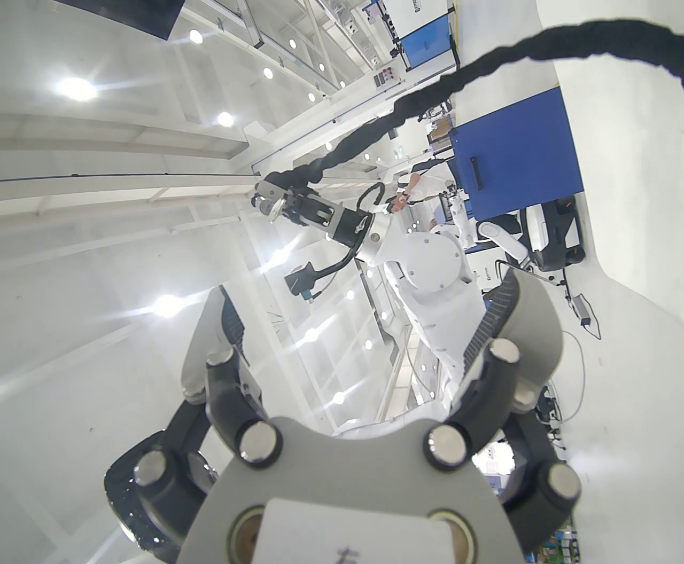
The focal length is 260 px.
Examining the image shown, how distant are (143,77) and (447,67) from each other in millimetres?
4697

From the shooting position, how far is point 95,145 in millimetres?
2837

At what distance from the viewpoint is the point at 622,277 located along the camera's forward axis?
0.424 meters

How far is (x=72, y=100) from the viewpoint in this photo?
7.795ft

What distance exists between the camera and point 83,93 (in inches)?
96.85

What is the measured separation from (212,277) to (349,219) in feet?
12.316

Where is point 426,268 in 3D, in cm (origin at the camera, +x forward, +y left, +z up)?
(33.0, -11.2, 0.4)

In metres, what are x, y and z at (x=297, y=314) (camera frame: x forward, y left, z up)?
(4.765, 0.760, -0.804)

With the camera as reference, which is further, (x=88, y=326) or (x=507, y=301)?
(x=88, y=326)

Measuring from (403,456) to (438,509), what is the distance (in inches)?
0.44

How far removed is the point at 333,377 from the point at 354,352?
0.870 m

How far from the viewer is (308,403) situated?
14.365ft

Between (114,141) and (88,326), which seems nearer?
(88,326)

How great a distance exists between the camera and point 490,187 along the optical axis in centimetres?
100.0

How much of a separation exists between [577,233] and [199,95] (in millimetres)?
4781

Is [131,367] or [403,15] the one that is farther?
[403,15]

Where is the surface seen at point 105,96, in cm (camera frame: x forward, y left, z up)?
(264.6, 261.4, 195.4)

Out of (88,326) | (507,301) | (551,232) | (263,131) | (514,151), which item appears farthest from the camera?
(263,131)

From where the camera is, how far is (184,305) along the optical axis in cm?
322.7

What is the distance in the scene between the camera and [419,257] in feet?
1.079

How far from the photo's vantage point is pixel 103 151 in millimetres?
2960

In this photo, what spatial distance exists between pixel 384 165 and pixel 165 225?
518.0 centimetres

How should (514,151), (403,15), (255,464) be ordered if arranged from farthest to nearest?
1. (403,15)
2. (514,151)
3. (255,464)
